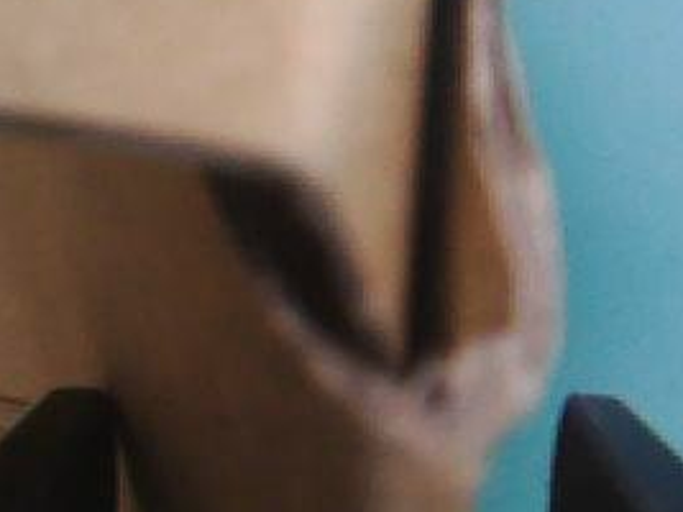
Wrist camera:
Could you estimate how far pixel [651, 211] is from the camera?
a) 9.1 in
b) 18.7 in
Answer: a) 9.1 in
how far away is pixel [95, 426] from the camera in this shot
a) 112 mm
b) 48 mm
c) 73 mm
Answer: a) 112 mm
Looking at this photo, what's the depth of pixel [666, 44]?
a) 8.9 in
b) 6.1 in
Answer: a) 8.9 in
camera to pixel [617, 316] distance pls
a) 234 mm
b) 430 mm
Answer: a) 234 mm
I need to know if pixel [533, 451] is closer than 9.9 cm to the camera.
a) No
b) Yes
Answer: a) No
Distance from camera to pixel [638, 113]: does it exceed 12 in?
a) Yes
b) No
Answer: b) No
